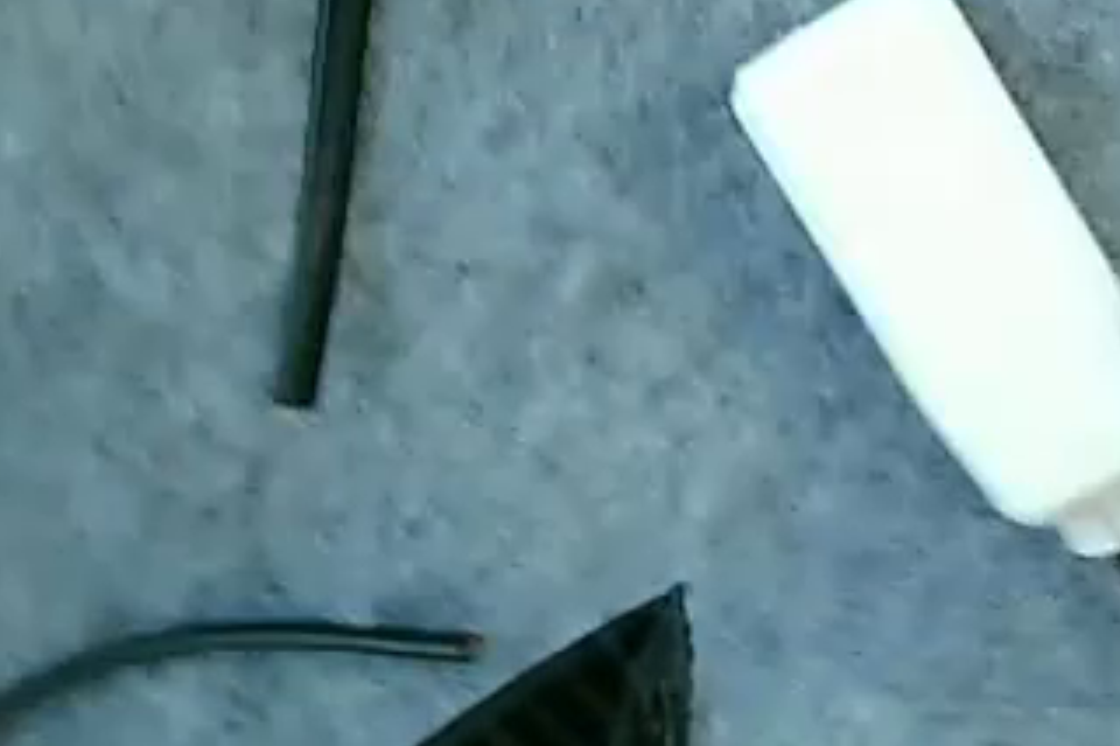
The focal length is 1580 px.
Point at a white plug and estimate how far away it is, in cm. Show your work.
Pixel: (883, 120)
Endpoints: (880, 339), (1081, 217)
Size in the image = sqrt((1081 - 880)**2 + (339 - 217)**2) = 235 px
Physical size ~ 2.3 cm
Depth = focal length * physical size / size in the image = 1580 * 2.3 / 235 = 15.5 cm
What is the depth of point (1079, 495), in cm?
15.9
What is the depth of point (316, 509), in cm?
19.7
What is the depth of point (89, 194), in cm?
18.9
